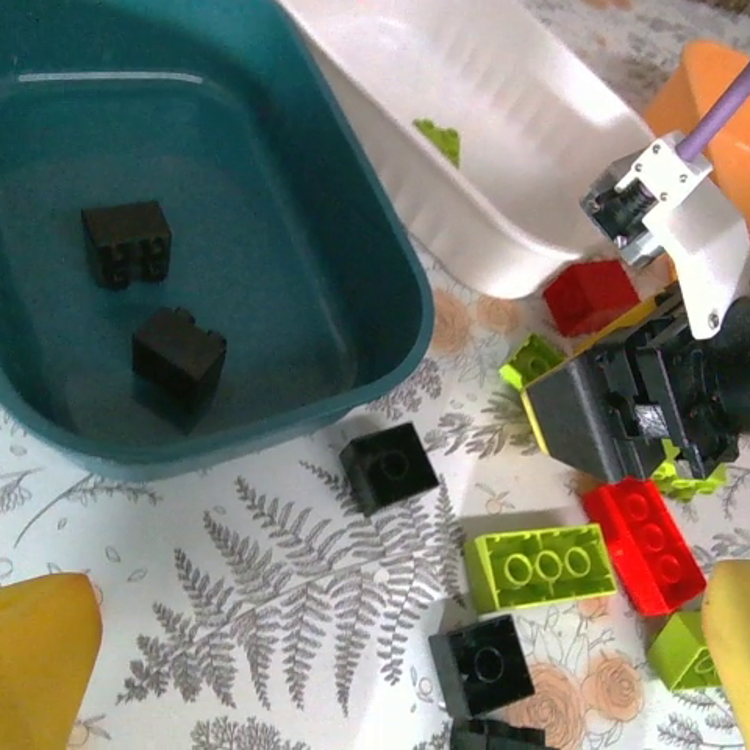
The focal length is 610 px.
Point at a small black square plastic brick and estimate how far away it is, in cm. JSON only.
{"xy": [478, 657], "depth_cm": 24.2}
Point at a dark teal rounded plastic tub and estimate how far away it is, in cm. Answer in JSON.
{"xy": [55, 108], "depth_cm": 30.1}
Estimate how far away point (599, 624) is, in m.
0.289
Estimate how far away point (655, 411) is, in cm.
23.3
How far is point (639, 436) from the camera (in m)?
0.249
